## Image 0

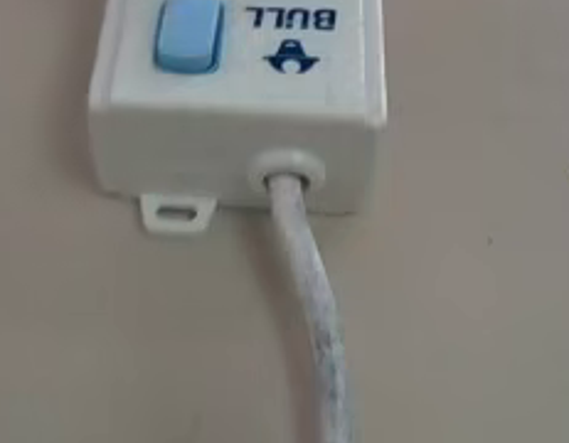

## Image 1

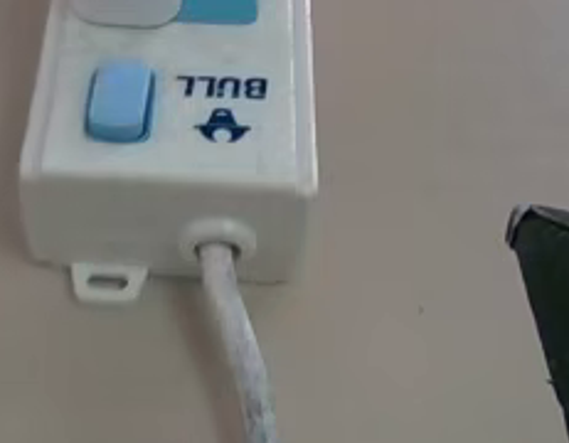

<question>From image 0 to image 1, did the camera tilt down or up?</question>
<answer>up</answer>
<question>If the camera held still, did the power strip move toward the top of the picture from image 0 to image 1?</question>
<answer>no</answer>
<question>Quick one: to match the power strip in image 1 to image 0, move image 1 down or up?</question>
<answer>up</answer>
